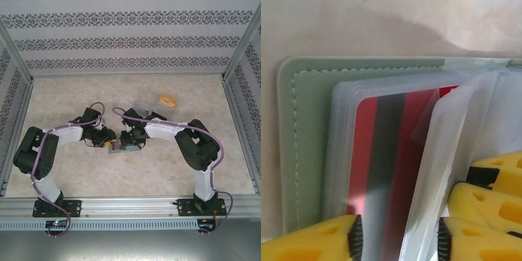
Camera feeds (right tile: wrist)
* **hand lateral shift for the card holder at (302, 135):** left by 1.1 inches
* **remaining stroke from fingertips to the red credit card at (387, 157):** 0.4 inches
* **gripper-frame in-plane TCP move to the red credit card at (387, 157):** left by 0.2 inches and up by 0.8 inches
